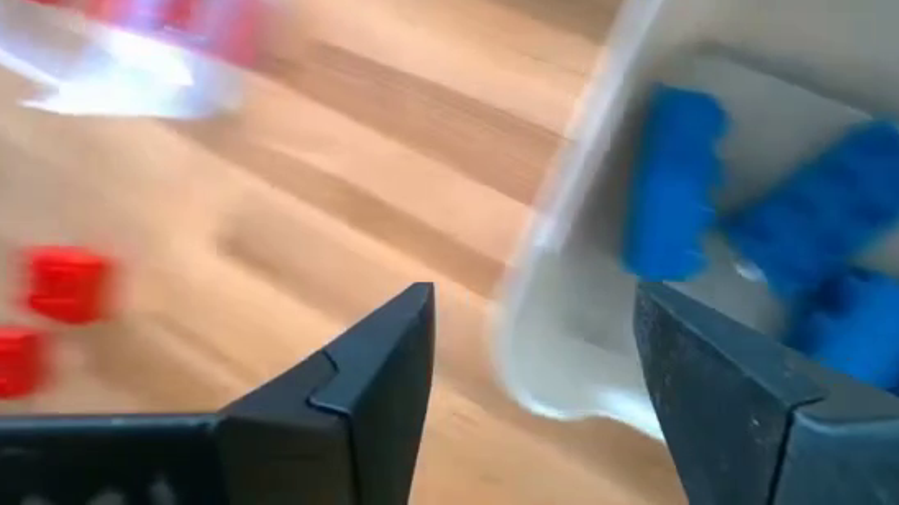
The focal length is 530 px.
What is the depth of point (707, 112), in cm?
18.1
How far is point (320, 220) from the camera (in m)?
0.242
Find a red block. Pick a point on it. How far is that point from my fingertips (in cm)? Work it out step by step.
Where the fingertips would meet: pixel (540, 303), depth ≈ 10.9 cm
Red block: pixel (69, 268), depth ≈ 25.5 cm
Forward = object depth - fingertip depth = 25.5 - 10.9 = 14.6 cm
Right of the fingertips ≈ -21.4 cm
Down from the fingertips ≈ 0.8 cm
Distance = √(forward² + right² + down²) = √(14.6² + (-21.4)² + 0.8²) = 25.9 cm
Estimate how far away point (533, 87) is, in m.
0.223
